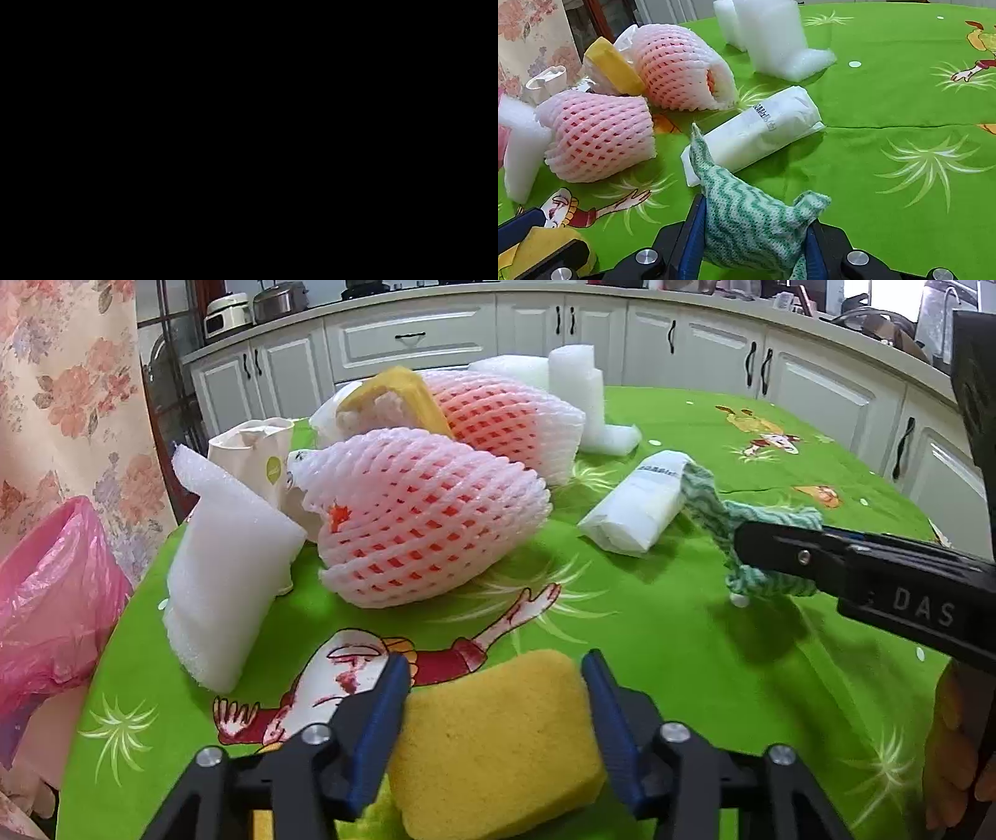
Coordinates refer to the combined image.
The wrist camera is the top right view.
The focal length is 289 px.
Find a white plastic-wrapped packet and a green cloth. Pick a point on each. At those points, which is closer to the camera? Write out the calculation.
White plastic-wrapped packet: at (763, 123), depth ≈ 17.7 cm
Green cloth: at (749, 222), depth ≈ 9.9 cm
Compare the depths: 9.9 < 17.7
Closer to the camera: green cloth
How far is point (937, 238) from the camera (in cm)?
12.1
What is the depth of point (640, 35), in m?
0.251
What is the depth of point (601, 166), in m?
0.191
